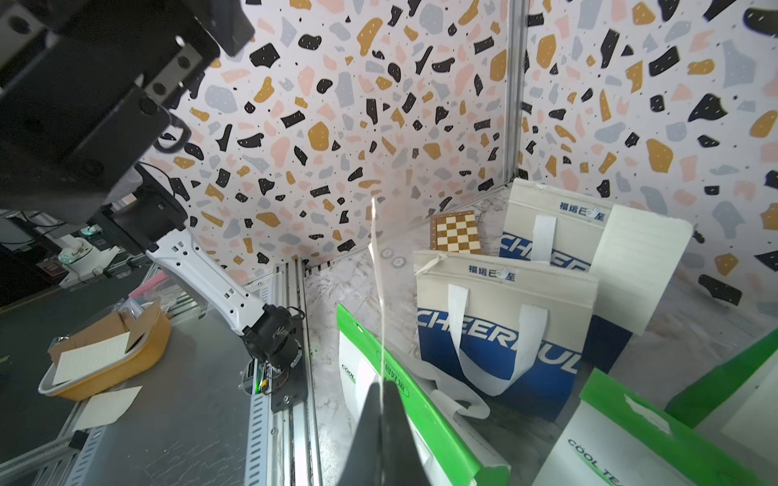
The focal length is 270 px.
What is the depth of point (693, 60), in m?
0.409
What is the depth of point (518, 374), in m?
0.327
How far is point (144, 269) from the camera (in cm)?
106.0
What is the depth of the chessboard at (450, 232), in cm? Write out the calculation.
Actual span ≈ 11.9 cm
Edge pixels: (430, 232), (477, 232)
Span in the image = 477 - 430 = 47 px
Depth = focal length × actual span / span in the image = 270 × 11.9 / 47 = 68.4 cm
